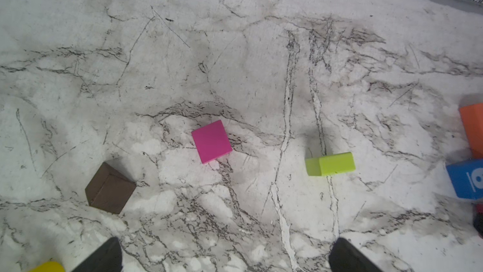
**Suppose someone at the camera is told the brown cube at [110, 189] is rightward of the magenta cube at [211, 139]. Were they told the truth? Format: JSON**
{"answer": "no"}

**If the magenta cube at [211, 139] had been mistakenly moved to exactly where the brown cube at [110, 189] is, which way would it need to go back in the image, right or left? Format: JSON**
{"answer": "right"}

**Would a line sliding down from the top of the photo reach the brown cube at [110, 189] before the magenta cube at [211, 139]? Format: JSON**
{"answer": "no"}

